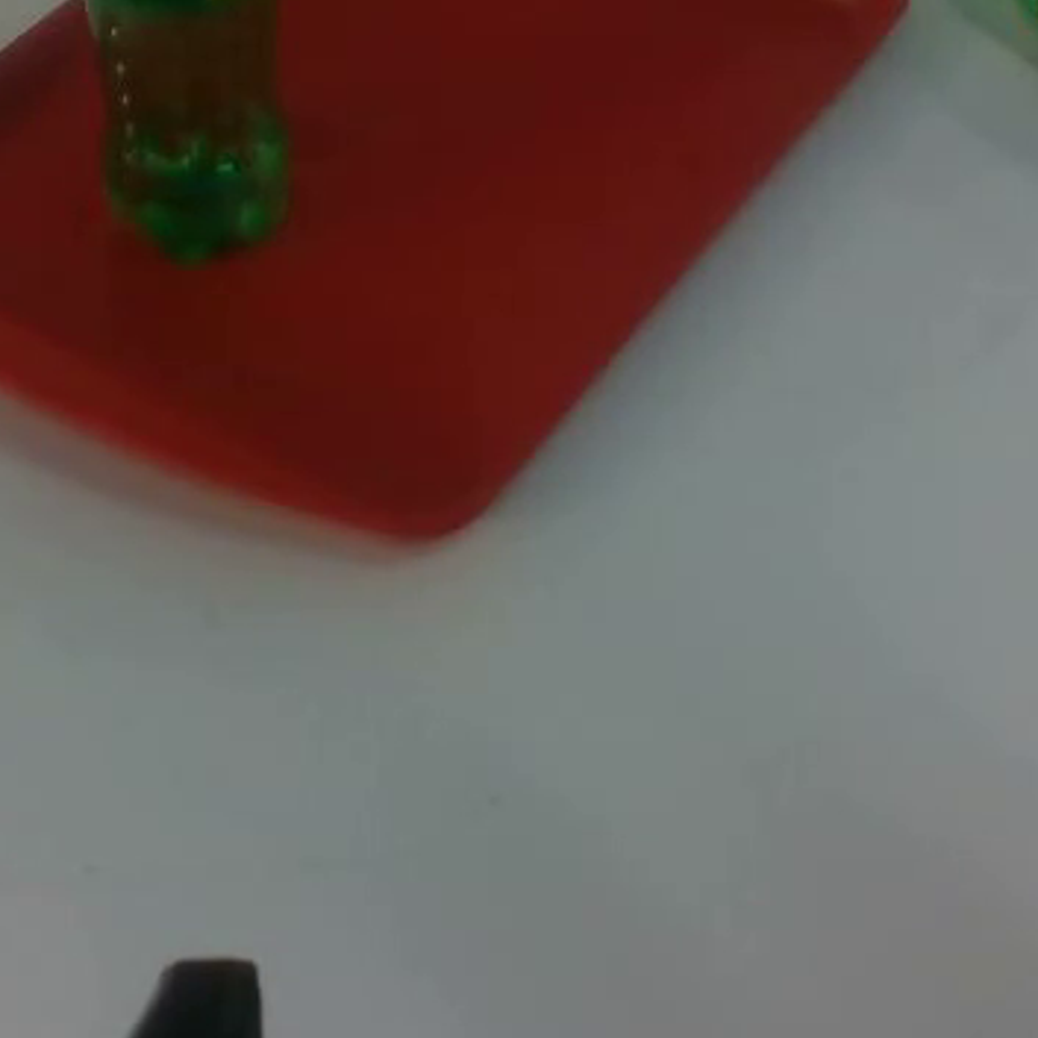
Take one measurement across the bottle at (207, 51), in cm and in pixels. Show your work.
Physical size ≈ 5.3 cm
Edges: (101, 55), (274, 49)
Apparent size = √((274 − 101)² + (55 − 49)²) = 173 px
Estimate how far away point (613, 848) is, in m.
0.455
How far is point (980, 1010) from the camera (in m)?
0.427
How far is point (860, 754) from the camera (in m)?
0.473
